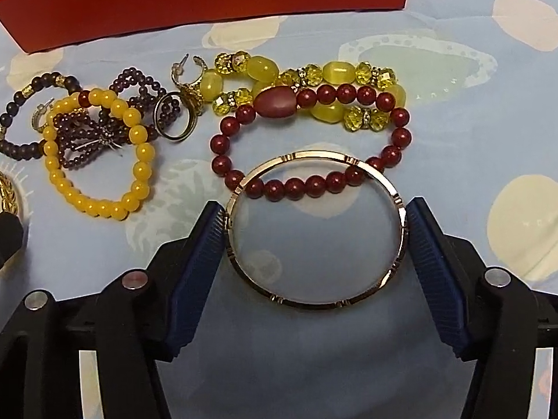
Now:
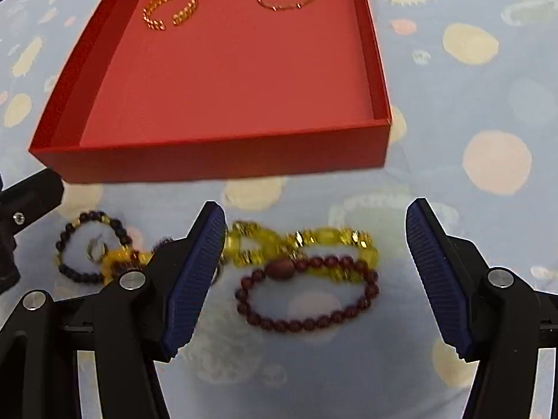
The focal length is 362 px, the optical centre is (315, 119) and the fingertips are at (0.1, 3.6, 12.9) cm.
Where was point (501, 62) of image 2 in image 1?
out of view
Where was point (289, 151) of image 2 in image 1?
out of view
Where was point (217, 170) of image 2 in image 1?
[198, 11]
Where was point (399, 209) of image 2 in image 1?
[426, 51]
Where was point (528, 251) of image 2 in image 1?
out of view
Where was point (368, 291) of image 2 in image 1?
[396, 138]
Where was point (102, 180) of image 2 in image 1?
[63, 41]
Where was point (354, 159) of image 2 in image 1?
out of view
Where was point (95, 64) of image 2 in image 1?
out of view
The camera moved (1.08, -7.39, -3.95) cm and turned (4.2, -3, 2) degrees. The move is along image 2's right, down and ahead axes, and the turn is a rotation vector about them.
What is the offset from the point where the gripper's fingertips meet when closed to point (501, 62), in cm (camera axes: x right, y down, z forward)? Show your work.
Match in image 1: out of view, so can't triangulate
Depth by eye ≈ 25.1 cm
Right of the camera ≈ 14.4 cm
Down from the camera ≈ -4.4 cm
Offset = (right, down, depth) − fingertips = (14.4, -4.4, 25.1) − (0.1, 3.6, 12.9) = (14.3, -8.0, 12.2) cm
Would closing now pinch that exact spot? no
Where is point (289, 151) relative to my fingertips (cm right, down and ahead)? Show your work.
Match in image 1: out of view, so can't triangulate
Depth by eye ≈ 19.3 cm
Right of the camera = (x − centre x) × depth / focal length = (289 − 315) × 19.3 / 362 = -1.4 cm
Down from the camera = (y − centre y) × depth / focal length = (151 − 119) × 19.3 / 362 = 1.7 cm
Offset = (right, down, depth) − fingertips = (-1.4, 1.7, 19.3) − (0.1, 3.6, 12.9) = (-1.5, -1.9, 6.4) cm
Would closing now pinch that exact spot? no
